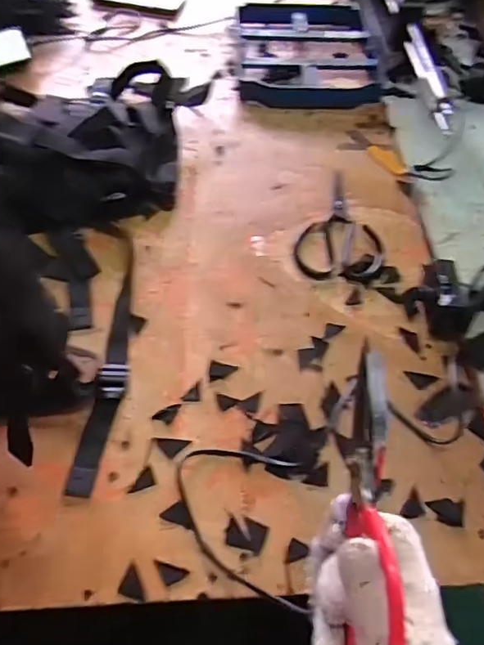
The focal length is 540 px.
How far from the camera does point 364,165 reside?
70.8 cm

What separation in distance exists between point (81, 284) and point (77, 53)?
1.591 feet

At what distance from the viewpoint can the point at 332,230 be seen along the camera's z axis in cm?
64.4

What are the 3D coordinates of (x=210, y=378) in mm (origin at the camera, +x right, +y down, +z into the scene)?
(-32, 56, 537)

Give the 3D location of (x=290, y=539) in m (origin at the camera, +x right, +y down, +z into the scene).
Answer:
(0.041, 0.183, 0.454)

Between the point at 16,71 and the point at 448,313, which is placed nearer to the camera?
the point at 448,313

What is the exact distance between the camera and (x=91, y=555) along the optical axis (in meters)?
0.447

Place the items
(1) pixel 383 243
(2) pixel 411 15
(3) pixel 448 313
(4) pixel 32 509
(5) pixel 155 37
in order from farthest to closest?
(5) pixel 155 37 → (2) pixel 411 15 → (1) pixel 383 243 → (3) pixel 448 313 → (4) pixel 32 509

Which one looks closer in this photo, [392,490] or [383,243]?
[392,490]

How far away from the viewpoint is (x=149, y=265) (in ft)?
2.005

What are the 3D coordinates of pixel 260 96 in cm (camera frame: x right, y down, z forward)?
(2.8, -33.7, 79.4)

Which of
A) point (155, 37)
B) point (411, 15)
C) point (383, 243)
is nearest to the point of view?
point (383, 243)

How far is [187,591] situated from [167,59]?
2.511ft

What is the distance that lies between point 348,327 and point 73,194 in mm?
353

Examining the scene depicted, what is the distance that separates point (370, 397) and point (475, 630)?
0.976m

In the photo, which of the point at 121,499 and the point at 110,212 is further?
the point at 110,212

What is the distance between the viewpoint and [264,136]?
2.453ft

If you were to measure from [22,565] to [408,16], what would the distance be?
0.865 m

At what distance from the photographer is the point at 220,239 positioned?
639 mm

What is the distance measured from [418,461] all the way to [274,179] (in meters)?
0.396

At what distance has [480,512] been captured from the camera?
0.468 metres

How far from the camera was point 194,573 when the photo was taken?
0.439 metres

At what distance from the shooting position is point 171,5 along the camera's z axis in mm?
950
